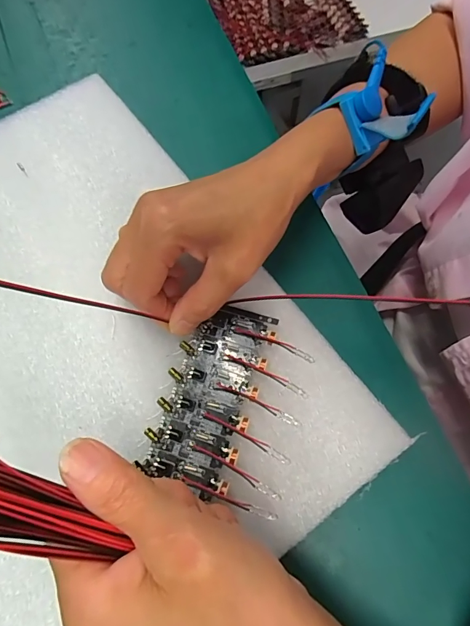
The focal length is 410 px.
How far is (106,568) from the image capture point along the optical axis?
127mm

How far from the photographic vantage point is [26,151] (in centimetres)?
26.7

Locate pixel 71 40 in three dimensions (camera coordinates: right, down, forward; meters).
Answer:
(-0.128, -0.212, 0.317)

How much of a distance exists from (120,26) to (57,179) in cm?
16.3

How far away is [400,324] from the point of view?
33.9 centimetres

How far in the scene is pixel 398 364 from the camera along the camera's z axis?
233mm

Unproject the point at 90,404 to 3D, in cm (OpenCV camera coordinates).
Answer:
(-7.4, 4.7, 21.0)

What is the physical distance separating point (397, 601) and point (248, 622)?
115mm

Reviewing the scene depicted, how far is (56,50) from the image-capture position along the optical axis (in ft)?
1.030

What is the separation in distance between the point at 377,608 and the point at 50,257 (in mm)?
249

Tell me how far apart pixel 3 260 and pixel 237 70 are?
0.214 meters

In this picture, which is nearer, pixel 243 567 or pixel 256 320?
pixel 243 567

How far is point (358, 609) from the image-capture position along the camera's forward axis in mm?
189

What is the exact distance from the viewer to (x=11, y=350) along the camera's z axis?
0.724 ft

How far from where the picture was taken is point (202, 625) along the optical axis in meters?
0.114

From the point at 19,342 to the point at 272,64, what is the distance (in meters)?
0.605

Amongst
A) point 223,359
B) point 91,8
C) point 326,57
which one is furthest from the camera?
point 326,57

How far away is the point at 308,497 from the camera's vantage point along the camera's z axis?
7.68 inches

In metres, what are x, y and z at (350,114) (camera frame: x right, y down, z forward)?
(0.062, -0.108, 0.220)

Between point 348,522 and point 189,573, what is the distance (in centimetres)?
10.7

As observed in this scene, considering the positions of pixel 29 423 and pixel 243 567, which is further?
pixel 29 423

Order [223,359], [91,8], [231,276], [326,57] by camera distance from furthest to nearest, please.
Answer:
[326,57] → [91,8] → [223,359] → [231,276]

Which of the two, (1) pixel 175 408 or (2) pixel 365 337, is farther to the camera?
(2) pixel 365 337
